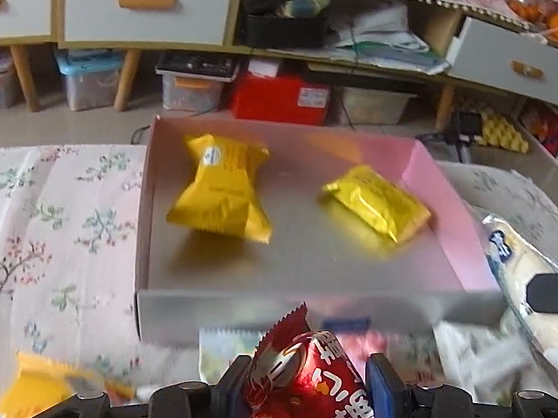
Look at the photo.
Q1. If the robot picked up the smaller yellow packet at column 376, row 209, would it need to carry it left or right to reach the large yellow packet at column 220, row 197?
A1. Left.

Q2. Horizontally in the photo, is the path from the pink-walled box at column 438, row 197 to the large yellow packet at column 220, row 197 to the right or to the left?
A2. Left.

